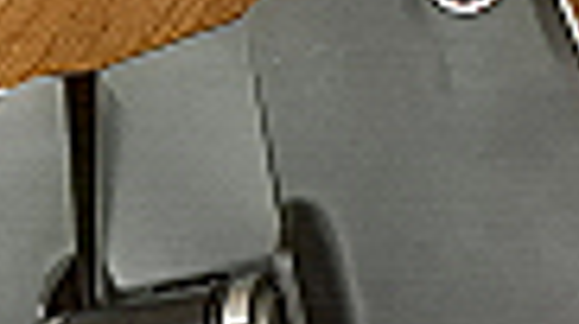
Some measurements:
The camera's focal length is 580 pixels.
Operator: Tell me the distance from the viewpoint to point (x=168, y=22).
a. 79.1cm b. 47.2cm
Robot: a
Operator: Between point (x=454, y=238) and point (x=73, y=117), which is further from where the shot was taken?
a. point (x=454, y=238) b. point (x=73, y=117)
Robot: b
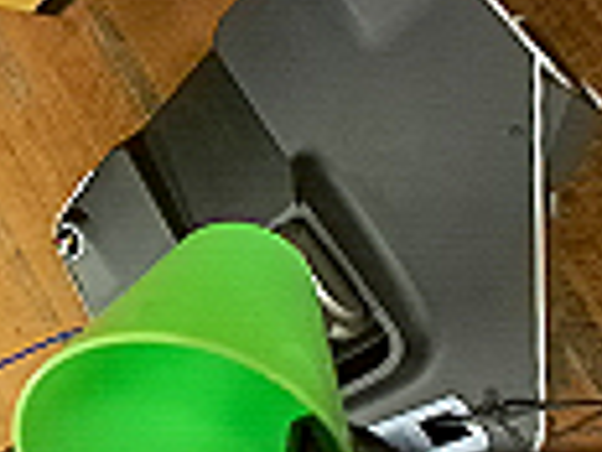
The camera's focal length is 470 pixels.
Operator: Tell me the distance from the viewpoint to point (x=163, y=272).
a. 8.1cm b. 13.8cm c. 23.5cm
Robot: b
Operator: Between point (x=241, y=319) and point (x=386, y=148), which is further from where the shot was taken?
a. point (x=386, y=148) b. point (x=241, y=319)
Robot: a
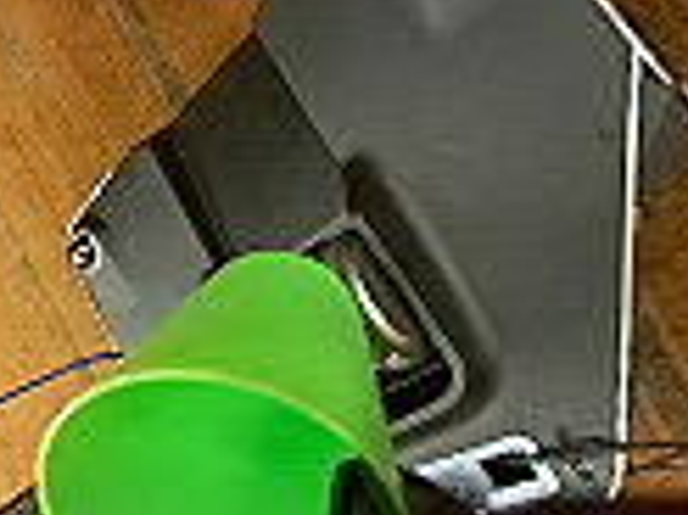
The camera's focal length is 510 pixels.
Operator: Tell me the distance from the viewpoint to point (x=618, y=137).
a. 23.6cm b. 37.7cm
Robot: b
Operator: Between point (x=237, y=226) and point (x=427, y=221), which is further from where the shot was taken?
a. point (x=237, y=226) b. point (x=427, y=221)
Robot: a
